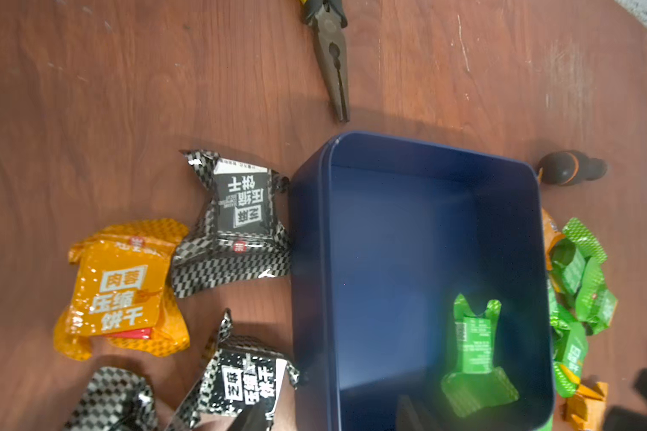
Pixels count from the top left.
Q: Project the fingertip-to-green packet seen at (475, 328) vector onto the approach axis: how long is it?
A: About 12.0 cm
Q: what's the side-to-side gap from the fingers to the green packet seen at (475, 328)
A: 11.6 cm to the right
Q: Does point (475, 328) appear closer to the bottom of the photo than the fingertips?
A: No
